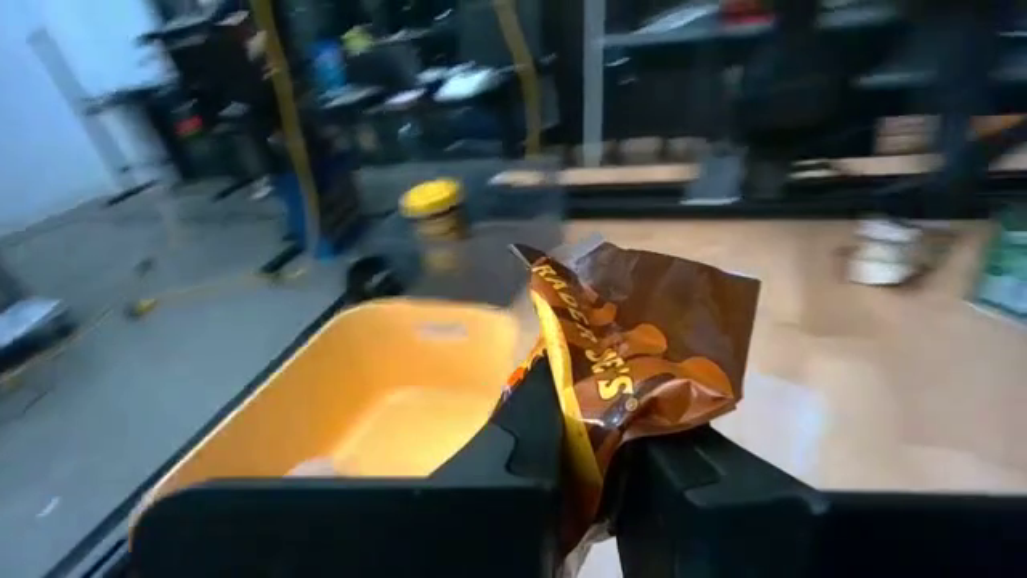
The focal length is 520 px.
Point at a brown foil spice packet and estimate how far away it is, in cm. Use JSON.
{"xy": [647, 313], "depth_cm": 8.4}
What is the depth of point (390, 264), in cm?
52.4
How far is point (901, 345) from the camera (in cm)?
37.4
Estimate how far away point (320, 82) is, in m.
2.48
